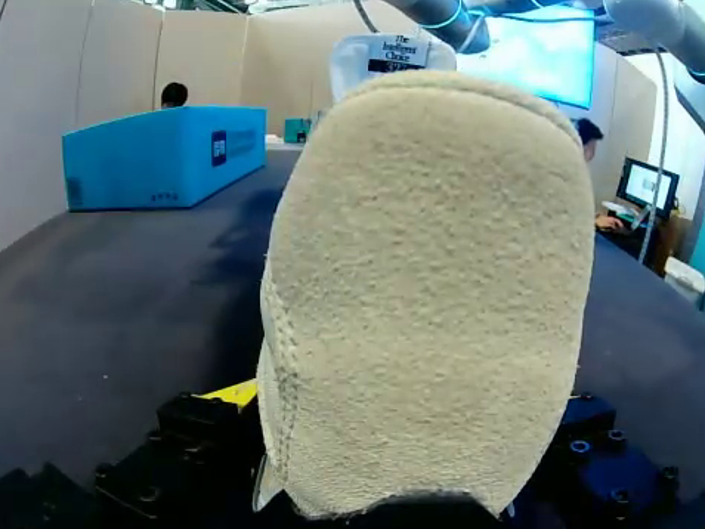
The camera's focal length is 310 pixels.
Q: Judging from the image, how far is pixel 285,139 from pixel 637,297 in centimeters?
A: 203.0cm.
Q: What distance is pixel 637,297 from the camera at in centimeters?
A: 22.2cm.
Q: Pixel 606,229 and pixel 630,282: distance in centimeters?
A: 173.1cm.
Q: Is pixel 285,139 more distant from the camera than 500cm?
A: No.
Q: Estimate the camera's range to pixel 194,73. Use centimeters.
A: 196.3cm.
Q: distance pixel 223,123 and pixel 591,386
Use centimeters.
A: 56.5cm.
